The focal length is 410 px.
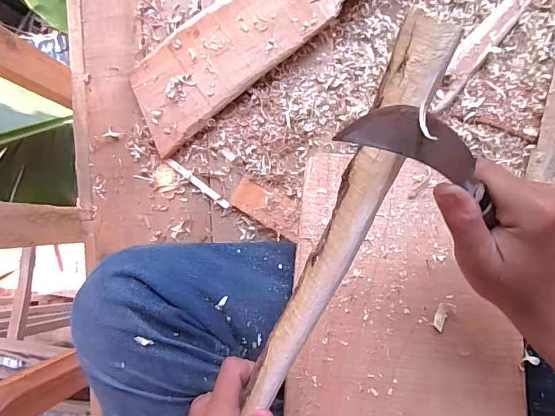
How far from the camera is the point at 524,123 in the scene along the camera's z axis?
50.2 cm

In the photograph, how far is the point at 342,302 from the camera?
351 millimetres

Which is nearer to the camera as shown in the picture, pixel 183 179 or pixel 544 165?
pixel 544 165

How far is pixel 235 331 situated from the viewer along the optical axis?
0.34 m

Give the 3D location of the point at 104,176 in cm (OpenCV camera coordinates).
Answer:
(-24.6, -4.5, 58.9)

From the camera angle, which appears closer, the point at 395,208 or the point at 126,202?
the point at 395,208

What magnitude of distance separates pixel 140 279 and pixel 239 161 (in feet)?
0.89

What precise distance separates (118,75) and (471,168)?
1.681ft

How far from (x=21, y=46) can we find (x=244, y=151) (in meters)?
0.29

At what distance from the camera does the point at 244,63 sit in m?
0.54

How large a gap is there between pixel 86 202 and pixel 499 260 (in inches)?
21.21

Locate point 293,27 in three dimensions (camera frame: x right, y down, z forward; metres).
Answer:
(0.021, -0.229, 0.524)

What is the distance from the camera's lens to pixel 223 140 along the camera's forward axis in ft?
1.85

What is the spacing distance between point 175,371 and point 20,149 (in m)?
0.81

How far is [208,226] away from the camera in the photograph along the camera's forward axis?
0.57 metres

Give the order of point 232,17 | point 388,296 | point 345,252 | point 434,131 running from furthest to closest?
point 232,17 > point 388,296 > point 345,252 > point 434,131

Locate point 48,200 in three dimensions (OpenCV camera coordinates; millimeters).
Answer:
(-559, -17, 1017)

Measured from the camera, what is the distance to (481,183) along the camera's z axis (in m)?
0.23

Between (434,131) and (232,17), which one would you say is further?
(232,17)

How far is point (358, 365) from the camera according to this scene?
339 mm

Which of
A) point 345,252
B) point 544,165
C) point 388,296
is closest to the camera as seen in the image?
point 345,252

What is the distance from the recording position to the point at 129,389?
0.33 meters
